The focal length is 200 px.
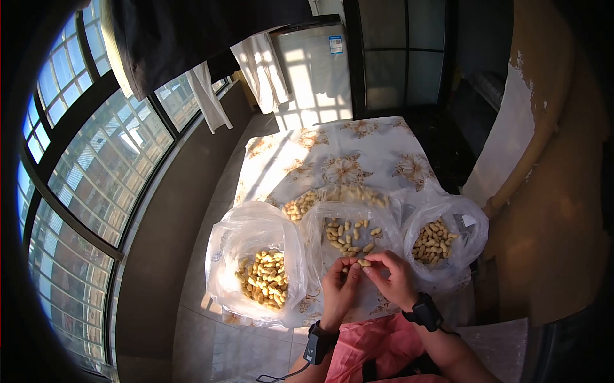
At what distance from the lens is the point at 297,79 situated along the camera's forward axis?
103.4 centimetres

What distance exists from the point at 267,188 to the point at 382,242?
13.96 inches

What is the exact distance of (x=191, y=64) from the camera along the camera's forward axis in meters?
0.243

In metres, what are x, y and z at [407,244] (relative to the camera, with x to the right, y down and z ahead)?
(0.172, 0.109, 0.338)

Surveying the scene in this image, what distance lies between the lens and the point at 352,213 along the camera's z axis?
1.207 ft

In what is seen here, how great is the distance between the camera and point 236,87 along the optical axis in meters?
1.687

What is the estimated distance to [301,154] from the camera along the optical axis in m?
0.633

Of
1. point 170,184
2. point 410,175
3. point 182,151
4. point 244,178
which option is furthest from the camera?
point 182,151

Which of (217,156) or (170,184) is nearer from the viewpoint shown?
(170,184)

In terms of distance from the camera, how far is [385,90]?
114.7cm

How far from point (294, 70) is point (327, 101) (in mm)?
294

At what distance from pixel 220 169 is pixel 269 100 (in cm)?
75.5

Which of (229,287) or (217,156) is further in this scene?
(217,156)

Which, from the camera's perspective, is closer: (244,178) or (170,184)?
(244,178)

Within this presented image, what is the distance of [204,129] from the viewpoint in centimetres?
124.5

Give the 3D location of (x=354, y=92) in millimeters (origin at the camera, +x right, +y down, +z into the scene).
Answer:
(242, -625, 1163)

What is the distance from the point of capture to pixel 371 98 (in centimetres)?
118.8

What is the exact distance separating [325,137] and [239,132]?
4.478ft

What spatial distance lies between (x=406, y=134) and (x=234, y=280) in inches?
26.83

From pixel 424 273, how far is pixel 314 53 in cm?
111.0

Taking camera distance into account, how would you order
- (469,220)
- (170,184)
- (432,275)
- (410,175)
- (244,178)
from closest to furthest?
(432,275), (469,220), (410,175), (244,178), (170,184)

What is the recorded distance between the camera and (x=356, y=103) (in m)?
1.216

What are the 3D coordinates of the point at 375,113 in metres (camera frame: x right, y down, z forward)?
(0.412, -0.528, 1.293)
